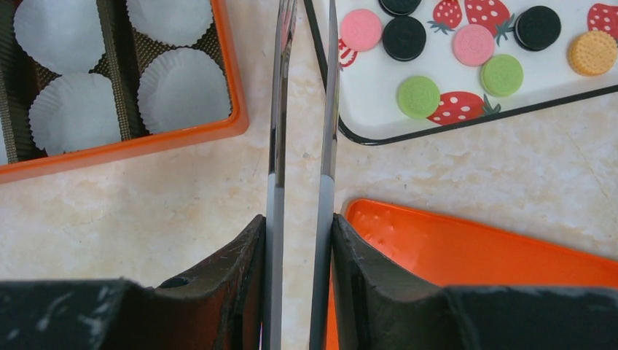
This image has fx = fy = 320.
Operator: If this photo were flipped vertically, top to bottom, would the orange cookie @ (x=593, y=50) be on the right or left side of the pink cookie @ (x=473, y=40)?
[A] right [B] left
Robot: [A]
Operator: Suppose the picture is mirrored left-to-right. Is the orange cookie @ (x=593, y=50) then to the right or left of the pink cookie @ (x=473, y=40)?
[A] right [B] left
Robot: [B]
